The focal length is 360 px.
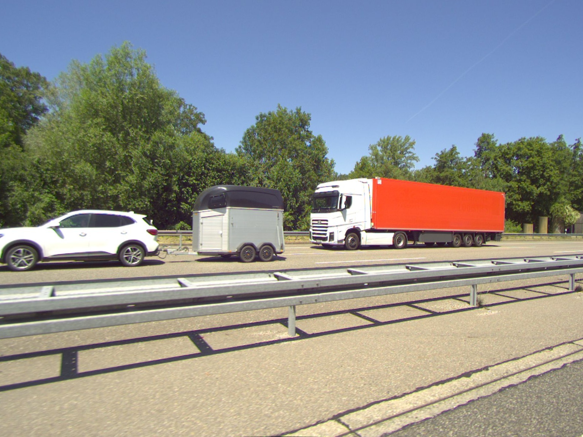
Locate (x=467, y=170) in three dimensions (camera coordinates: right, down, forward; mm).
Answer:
(25174, -6645, 52169)

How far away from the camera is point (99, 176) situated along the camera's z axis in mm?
23489

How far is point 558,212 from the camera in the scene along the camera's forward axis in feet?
166

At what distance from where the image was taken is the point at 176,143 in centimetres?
2343

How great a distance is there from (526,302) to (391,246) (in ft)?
46.8

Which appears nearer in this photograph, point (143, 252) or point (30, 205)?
point (143, 252)

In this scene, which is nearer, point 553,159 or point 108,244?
point 108,244

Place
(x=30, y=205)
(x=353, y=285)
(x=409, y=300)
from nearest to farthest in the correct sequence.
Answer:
1. (x=353, y=285)
2. (x=409, y=300)
3. (x=30, y=205)

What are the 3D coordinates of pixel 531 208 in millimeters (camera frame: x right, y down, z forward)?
(34282, -1302, 52134)

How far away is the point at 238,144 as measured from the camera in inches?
1202

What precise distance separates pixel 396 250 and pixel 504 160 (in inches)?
1737

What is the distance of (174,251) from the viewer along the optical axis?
11.4 metres

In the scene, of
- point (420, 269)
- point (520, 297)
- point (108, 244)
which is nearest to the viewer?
point (420, 269)

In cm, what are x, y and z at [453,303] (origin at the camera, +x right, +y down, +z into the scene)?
(297, 150, 665)

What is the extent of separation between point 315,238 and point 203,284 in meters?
10.9

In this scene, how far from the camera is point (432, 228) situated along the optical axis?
79.6 feet

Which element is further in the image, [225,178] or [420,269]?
[225,178]

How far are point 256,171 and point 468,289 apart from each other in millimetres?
23086

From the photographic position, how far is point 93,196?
71.5ft

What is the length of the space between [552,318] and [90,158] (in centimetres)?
2417

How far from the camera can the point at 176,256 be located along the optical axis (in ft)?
42.3

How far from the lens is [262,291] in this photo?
13.5ft

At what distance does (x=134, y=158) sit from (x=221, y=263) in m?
13.2
